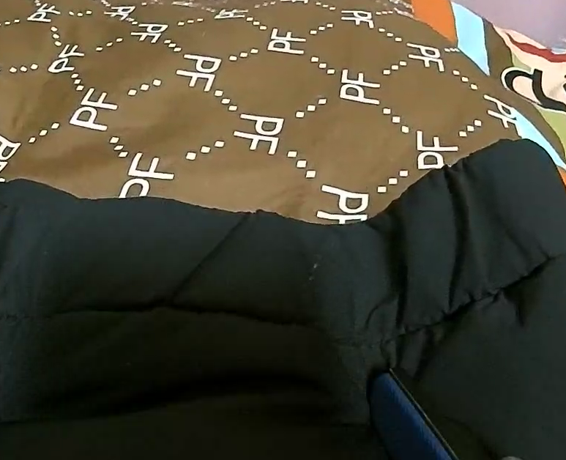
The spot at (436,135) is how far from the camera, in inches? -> 10.0 inches.
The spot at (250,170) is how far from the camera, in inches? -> 9.1 inches.
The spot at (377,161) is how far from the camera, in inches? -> 9.4 inches.
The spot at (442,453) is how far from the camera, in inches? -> 3.3 inches.
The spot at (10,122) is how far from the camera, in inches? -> 9.5 inches.
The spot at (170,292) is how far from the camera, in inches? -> 5.7 inches.
